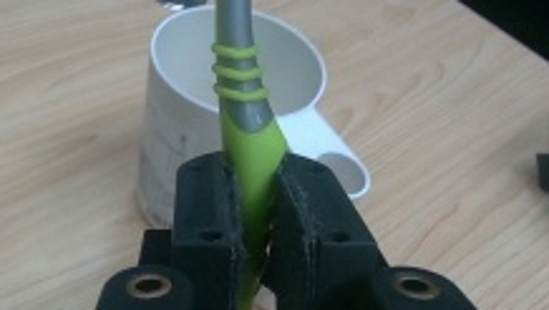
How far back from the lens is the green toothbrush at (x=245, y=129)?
98 mm

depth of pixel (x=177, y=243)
77 mm

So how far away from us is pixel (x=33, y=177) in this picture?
277 mm

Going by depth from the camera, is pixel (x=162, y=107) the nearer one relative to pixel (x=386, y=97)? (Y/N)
Y

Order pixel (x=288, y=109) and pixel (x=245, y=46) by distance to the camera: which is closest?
Pixel (x=245, y=46)

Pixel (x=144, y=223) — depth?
279 mm

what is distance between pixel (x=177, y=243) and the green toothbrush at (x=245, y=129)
29 mm

